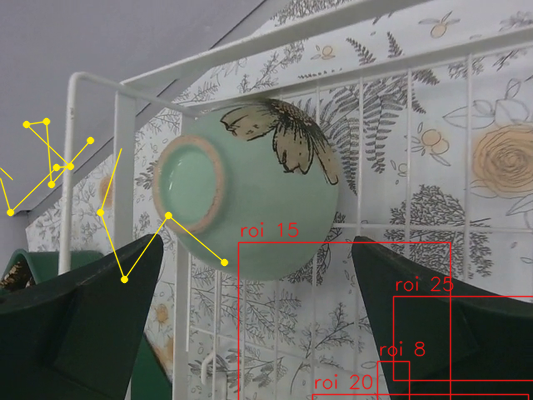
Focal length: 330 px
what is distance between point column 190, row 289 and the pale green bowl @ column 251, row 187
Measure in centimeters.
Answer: 18.7 centimeters
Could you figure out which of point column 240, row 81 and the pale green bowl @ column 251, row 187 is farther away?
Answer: point column 240, row 81
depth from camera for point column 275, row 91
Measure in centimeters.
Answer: 21.2 centimeters
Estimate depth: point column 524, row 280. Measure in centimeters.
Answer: 17.7 centimeters
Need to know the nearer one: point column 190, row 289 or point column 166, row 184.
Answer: point column 166, row 184
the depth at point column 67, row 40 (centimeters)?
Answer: 25.7 centimeters
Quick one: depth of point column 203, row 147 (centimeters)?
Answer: 16.2 centimeters
